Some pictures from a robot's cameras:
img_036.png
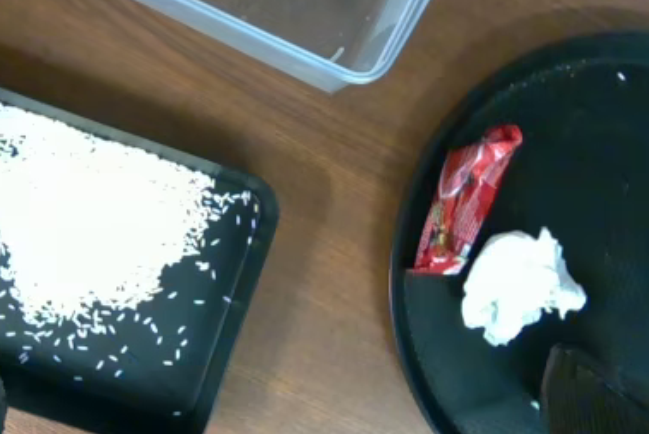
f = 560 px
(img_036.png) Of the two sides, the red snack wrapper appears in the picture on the right.
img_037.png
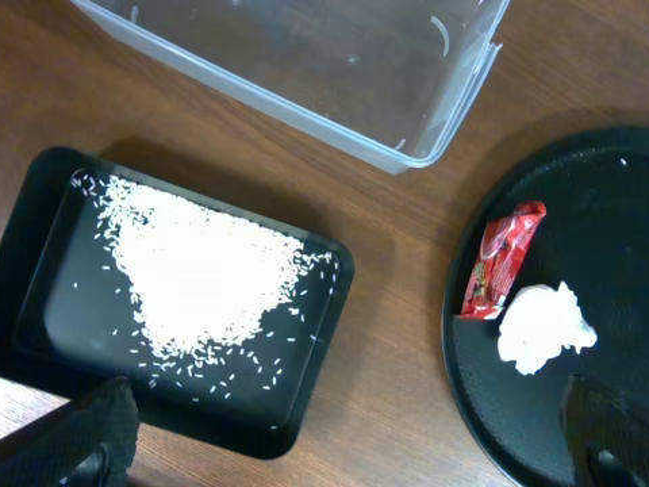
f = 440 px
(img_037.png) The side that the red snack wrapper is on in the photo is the right.
